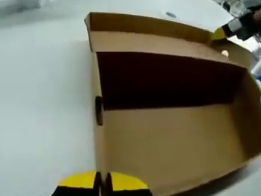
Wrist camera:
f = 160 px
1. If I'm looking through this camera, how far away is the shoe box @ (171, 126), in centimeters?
22.5 centimeters.
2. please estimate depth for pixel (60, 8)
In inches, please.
15.6 inches.
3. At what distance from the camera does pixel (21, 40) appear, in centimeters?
28.8 centimeters.
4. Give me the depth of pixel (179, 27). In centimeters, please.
32.4 centimeters.
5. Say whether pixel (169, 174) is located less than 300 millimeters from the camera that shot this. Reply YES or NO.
YES.
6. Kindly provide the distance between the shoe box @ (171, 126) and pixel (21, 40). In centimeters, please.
36.8 centimeters.
